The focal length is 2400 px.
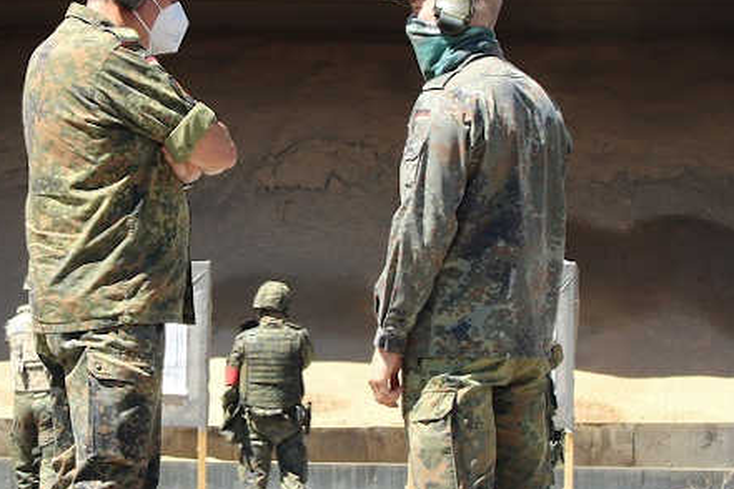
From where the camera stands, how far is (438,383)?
6.54 metres

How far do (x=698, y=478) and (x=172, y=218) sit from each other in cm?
1393

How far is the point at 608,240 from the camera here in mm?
25696

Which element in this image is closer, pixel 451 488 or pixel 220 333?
pixel 451 488

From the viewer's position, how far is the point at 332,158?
2646cm

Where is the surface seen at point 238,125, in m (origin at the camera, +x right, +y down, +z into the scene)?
(-1.44, -1.34, 26.89)

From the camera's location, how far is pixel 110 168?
659 centimetres

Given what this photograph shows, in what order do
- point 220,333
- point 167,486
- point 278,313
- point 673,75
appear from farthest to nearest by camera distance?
1. point 673,75
2. point 220,333
3. point 167,486
4. point 278,313

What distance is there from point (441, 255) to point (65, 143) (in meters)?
1.09

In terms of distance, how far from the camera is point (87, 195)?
6580 millimetres

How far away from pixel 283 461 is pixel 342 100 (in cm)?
1188

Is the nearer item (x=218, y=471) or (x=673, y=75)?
(x=218, y=471)

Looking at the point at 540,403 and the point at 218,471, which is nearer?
the point at 540,403

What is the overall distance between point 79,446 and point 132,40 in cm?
115

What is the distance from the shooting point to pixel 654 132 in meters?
27.2

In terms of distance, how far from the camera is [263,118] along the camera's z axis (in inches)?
1064

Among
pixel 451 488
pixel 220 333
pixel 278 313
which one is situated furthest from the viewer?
pixel 220 333

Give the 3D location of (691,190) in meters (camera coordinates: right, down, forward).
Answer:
(3.53, -0.59, 26.38)

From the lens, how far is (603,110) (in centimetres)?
2753

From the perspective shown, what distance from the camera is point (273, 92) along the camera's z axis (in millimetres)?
27480

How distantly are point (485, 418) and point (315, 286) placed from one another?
59.7 feet

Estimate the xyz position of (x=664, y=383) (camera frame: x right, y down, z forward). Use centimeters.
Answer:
(283, 132, 2310)

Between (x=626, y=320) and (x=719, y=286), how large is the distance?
127cm
